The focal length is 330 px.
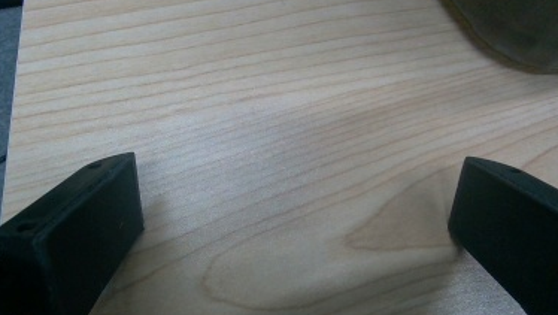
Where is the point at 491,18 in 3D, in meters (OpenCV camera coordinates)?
(0.084, -0.055, 0.131)

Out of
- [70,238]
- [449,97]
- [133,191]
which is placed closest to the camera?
[70,238]

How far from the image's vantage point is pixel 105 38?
0.414ft

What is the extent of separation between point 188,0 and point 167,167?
3.07 inches

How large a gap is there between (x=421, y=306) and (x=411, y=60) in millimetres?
88

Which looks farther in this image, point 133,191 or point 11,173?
point 11,173

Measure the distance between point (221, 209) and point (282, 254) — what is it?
23 millimetres

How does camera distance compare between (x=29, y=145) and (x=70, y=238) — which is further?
(x=29, y=145)

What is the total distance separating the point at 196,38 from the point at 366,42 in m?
0.068

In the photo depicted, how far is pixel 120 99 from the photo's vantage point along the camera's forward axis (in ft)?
0.375

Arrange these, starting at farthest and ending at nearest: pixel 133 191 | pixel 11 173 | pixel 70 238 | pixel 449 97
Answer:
pixel 449 97 > pixel 11 173 > pixel 133 191 > pixel 70 238

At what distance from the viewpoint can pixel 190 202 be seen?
0.327 feet

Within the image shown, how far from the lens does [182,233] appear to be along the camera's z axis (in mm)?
96

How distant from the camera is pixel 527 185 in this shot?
0.224ft

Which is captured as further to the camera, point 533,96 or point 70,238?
point 533,96

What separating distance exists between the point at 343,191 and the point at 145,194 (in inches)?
2.47

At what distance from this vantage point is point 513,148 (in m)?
0.113

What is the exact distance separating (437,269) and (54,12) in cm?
17.2

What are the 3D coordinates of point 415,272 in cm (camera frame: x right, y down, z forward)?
(3.9, 3.3, 9.4)

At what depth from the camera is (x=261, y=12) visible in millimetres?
135

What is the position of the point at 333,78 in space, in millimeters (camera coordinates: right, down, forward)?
(20, -30, 123)

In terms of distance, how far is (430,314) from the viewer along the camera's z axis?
89 millimetres

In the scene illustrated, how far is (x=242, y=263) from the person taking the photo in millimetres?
93
